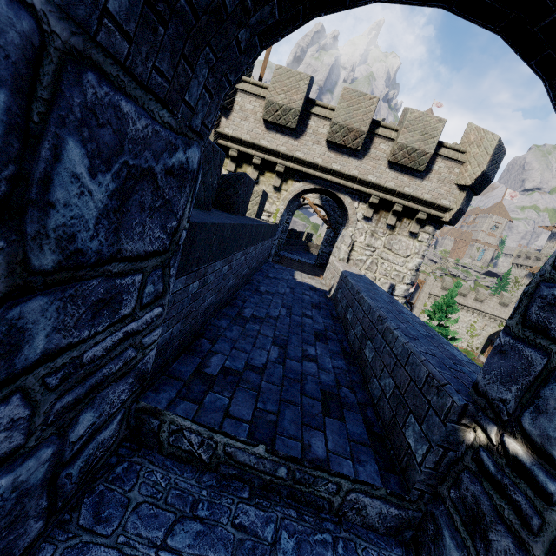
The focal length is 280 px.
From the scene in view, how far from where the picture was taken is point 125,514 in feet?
6.85

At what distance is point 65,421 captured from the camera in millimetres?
1582

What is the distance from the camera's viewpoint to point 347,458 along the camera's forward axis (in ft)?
8.84

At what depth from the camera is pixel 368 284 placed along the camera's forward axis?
7.55 m

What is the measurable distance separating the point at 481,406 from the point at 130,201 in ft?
9.73

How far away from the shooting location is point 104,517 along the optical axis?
2031 mm

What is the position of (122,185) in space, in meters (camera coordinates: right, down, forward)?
(-0.78, -0.46, 1.39)

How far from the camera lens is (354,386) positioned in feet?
13.6

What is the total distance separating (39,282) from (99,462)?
6.17 ft

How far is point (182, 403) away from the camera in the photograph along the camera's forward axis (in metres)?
2.69

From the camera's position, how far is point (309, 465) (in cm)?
251

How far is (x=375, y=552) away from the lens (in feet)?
7.87

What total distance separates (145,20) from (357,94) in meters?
10.9

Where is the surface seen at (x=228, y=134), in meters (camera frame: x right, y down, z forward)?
(-1.94, -5.67, 10.97)

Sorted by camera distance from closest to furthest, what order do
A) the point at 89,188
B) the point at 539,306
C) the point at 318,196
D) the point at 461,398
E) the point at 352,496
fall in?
the point at 89,188, the point at 539,306, the point at 461,398, the point at 352,496, the point at 318,196

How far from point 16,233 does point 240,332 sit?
3810 millimetres

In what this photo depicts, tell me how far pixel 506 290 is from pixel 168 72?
288ft

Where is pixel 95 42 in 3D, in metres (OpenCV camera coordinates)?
(-0.65, -0.85, 1.00)

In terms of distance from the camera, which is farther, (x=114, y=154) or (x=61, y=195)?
(x=114, y=154)

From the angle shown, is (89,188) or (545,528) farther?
(545,528)

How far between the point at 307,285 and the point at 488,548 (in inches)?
327

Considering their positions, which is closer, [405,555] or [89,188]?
[89,188]

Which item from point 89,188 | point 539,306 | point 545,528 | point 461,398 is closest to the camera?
point 89,188
